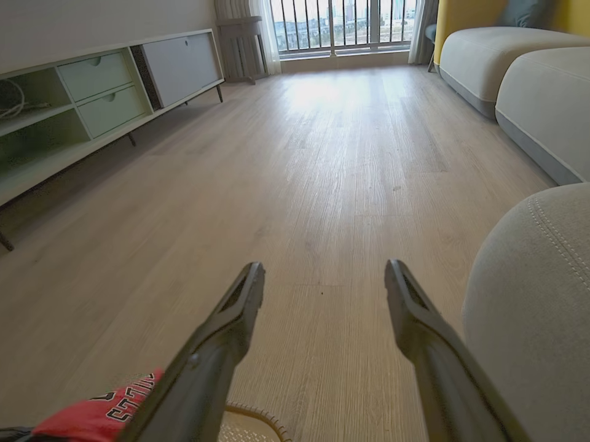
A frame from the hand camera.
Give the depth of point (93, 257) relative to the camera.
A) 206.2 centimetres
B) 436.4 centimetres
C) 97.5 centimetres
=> C)
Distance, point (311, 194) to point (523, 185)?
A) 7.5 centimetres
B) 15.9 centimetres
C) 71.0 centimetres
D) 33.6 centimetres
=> C)
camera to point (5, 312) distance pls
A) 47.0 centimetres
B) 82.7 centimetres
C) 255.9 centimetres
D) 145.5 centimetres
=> B)
